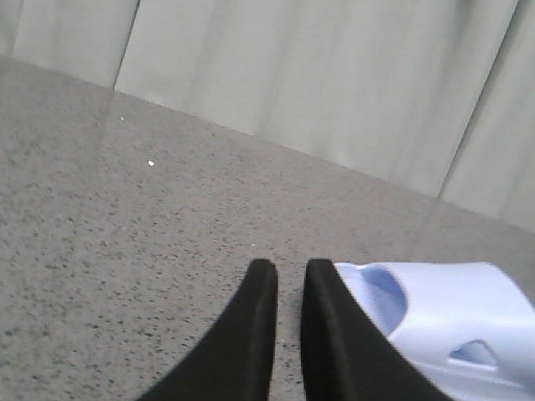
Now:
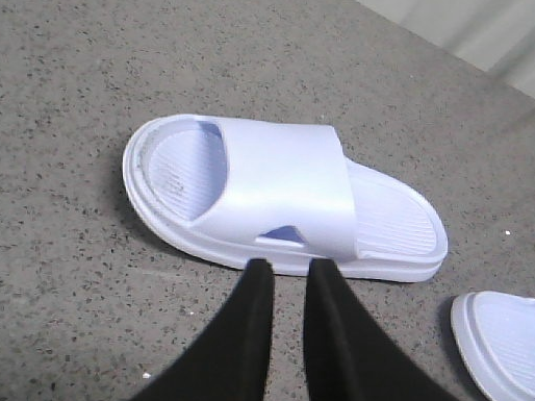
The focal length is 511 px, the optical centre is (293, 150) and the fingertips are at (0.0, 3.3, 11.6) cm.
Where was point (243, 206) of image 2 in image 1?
[429, 321]
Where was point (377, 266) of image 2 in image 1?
out of view
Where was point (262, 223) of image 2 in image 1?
[452, 338]
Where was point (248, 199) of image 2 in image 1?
[433, 319]
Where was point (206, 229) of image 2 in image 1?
[400, 346]
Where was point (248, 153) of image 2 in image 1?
[423, 284]
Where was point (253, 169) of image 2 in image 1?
[432, 296]
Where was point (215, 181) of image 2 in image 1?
[391, 317]
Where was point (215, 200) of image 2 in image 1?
[399, 322]
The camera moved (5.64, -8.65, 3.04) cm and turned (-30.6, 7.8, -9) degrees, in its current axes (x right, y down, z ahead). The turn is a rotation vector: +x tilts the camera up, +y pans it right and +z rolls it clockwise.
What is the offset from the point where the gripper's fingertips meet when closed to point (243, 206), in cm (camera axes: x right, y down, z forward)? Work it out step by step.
Match in image 1: (429, 321)
Lens distortion: small
With the camera's turn undone = (429, 321) rotated by (30.6, -7.8, 9) degrees = (346, 53)
Parallax in y = 53 - 206 = -153 px
Pixels from centre = 53 - 150 = -97 px
Depth = (focal length × move down - pixels from centre × move ahead) / parallax = (511 × (-8.65) - (-97) × 3.04) / (-153) = (-4420.15 - (-294.88)) / (-153) = -4125.27 / (-153) = 27.0 cm
Right of the camera = (x - centre x) × depth / focal length = (243 - 293) × 27.0 / 511 = -2.6 cm
Down from the camera = (y - centre y) × depth / focal length = (206 - 150) × 27.0 / 511 = 3.0 cm
From the fingertips = (right, down, depth) - fingertips = (-2.6, 3.0, 27.0) - (0.0, 3.3, 11.6) = (-2.6, -0.3, 15.4) cm
Between the fingers? no
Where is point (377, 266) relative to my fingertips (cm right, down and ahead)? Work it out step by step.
Match in image 1: out of view, so can't triangulate
Depth by eye ≈ 33.2 cm
Right of the camera = (x - centre x) × depth / focal length = (377 - 293) × 33.2 / 511 = 5.5 cm
Down from the camera = (y - centre y) × depth / focal length = (266 - 150) × 33.2 / 511 = 7.5 cm
From the fingertips = (right, down, depth) - fingertips = (5.5, 7.5, 33.2) - (0.0, 3.3, 11.6) = (5.5, 4.2, 21.6) cm
Between the fingers? no
